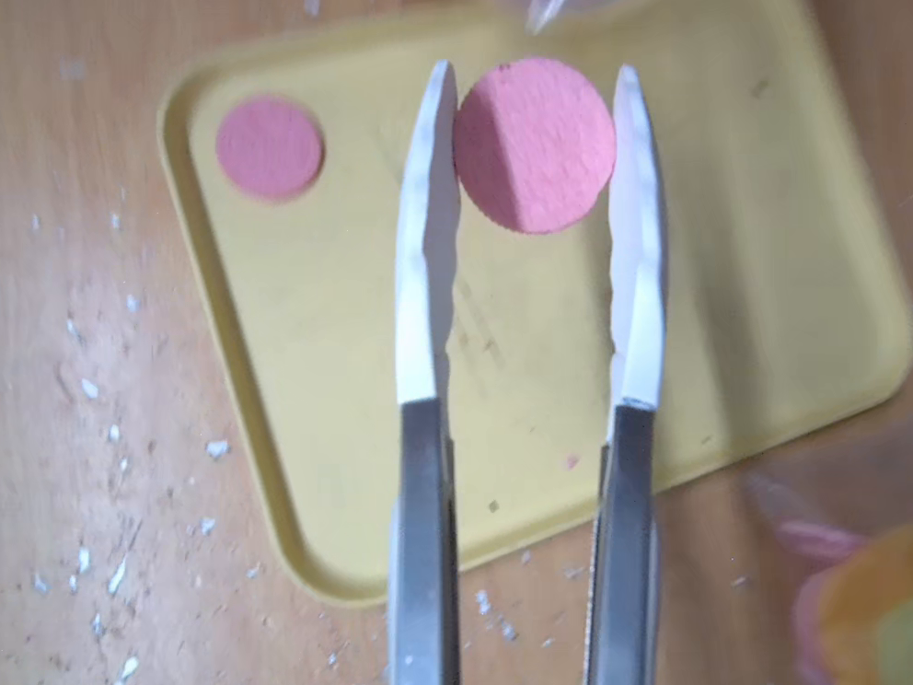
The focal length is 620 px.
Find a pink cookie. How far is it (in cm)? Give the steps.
Pixel: (533, 145)
Opposite edges: (535, 57), (535, 234)
Size in pixels = 234 - 57 = 177 px
Actual size ≈ 3.5 cm
Distance = focal length * actual size / size in pixels = 620 * 3.5 / 177 = 12.3 cm
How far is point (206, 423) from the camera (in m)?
0.254
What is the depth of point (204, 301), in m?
0.247
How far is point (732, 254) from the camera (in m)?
0.302
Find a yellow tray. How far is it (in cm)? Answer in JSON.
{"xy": [759, 277], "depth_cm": 30.3}
